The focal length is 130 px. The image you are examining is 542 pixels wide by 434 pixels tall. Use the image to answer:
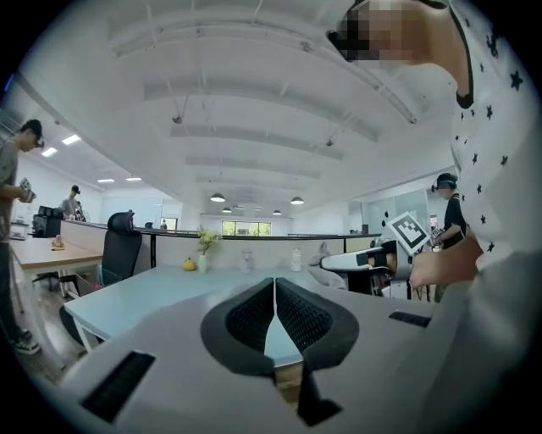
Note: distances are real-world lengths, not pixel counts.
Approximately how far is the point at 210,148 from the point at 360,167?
4.772 m

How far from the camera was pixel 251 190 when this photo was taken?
6.113 m

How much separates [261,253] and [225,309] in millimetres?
997

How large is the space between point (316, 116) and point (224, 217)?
5570 millimetres

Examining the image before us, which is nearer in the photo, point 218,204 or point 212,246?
point 212,246

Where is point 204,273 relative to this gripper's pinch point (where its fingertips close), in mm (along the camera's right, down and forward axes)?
(-467, 339, 664)

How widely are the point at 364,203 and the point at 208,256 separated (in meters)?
5.943

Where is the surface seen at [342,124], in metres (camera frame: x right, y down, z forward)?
(1.639, -2.132, 2.358)

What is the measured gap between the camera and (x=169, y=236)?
853 mm

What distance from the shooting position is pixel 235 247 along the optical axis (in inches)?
38.53

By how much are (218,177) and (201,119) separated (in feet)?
9.389

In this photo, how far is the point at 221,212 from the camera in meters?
6.296

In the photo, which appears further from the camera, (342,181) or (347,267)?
(342,181)

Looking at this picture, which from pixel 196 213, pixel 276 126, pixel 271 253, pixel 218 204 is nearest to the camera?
pixel 271 253

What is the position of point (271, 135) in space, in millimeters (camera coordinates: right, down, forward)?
(-7, -2289, 3258)

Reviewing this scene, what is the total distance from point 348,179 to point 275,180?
299.5 cm

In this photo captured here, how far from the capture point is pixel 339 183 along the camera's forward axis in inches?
169.44

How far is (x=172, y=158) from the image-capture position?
3.074m

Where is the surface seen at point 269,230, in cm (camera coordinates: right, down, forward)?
(-9.7, 73.4, 626.7)

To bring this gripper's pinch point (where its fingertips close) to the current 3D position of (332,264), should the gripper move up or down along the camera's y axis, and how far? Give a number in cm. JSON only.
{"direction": "down", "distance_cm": 2.4}

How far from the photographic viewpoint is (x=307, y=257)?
1.123m

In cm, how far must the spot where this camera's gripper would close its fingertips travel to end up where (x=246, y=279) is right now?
74.9

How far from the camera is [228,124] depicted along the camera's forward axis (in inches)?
109.48

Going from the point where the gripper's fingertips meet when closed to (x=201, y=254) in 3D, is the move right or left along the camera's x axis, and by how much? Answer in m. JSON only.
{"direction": "left", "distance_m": 0.498}

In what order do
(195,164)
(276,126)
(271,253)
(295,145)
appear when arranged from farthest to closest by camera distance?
(195,164)
(295,145)
(276,126)
(271,253)

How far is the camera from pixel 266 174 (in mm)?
5080
